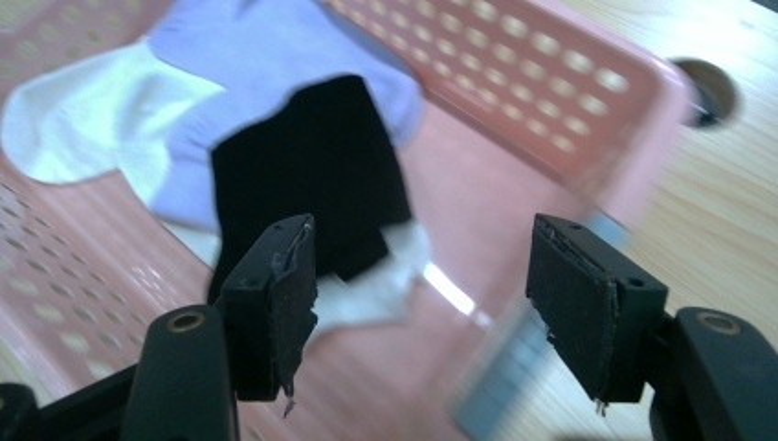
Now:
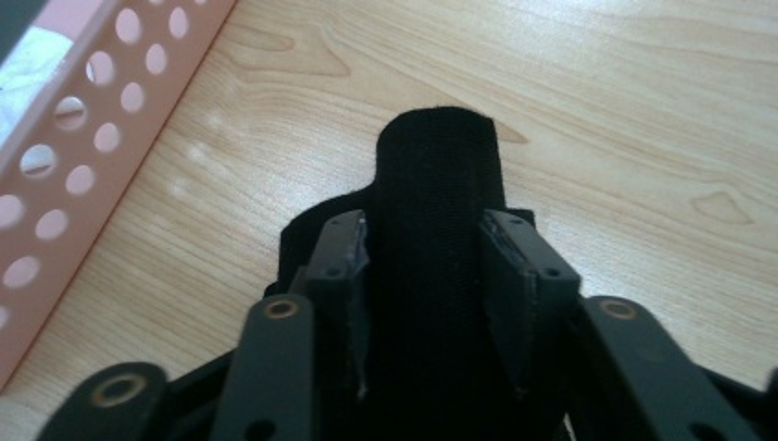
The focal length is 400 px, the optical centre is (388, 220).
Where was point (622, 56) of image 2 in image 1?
out of view
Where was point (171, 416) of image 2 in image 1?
on the gripper
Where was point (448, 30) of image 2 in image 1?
[705, 281]
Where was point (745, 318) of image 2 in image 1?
out of view
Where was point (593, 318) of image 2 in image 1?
on the gripper
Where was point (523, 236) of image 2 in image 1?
on the gripper
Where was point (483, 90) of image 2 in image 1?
hidden
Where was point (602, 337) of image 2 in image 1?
on the gripper
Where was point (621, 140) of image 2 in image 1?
out of view
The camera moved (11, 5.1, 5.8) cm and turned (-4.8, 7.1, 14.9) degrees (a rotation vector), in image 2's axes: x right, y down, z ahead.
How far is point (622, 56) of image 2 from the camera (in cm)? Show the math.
In image 1: out of view, so can't triangulate
Depth ≈ 15.7 cm
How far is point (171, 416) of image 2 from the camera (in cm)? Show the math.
In image 1: it moves with the camera, so can't triangulate
Depth ≈ 5.7 cm
